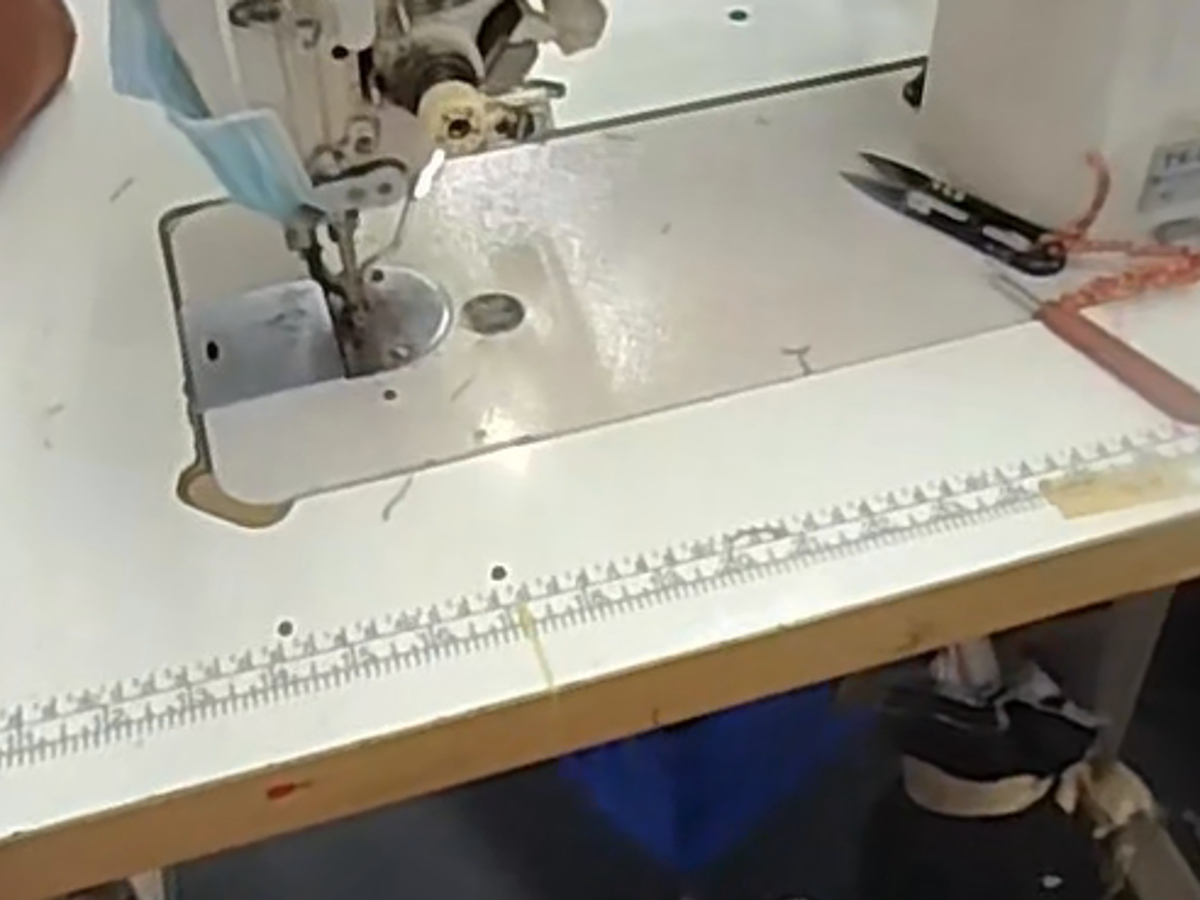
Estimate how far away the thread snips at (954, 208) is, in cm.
61.0
